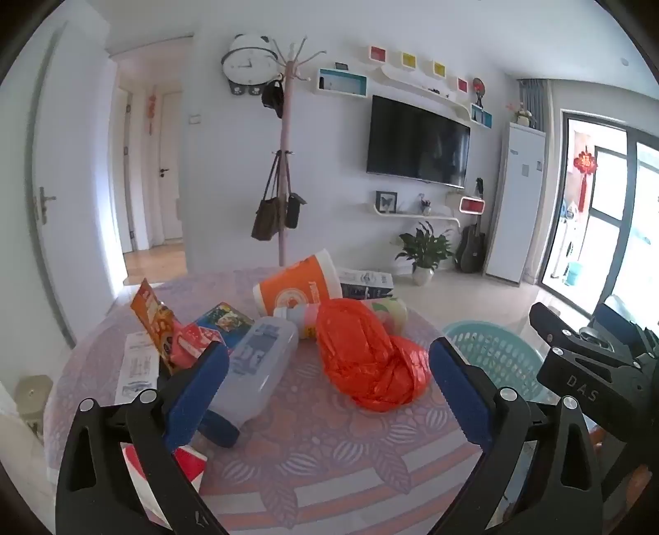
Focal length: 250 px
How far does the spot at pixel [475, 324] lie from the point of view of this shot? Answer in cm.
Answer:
50.1 cm.
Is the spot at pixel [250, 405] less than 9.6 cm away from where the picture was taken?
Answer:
Nope.
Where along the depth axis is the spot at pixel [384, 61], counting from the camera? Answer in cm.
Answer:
140.9 cm.
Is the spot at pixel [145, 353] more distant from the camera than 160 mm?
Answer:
Yep.
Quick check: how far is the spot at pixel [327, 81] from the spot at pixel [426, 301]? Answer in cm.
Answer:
181.4 cm.
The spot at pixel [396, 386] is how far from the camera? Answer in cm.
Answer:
21.6 cm.
